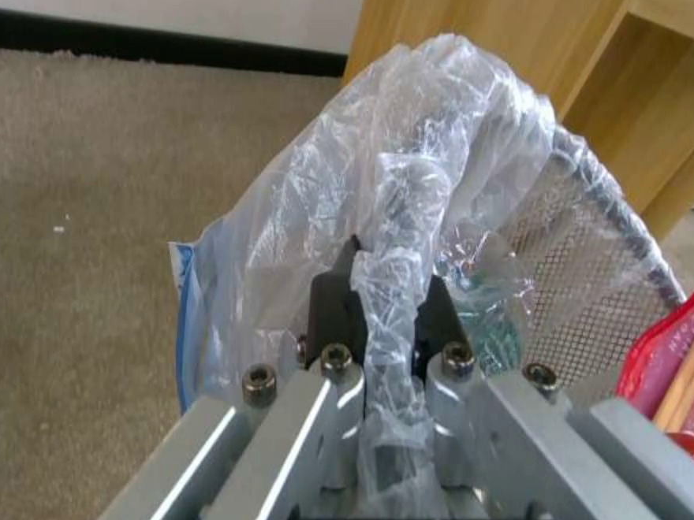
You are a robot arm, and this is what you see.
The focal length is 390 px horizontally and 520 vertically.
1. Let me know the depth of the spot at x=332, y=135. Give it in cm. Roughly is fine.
13 cm.
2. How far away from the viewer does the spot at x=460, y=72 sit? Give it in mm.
135 mm.
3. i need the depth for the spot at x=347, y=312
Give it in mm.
102 mm.
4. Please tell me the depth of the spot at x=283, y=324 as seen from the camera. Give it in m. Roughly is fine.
0.12 m.
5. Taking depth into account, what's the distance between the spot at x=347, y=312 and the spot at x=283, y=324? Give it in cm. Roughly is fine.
3 cm.
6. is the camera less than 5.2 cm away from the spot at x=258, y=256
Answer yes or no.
No.
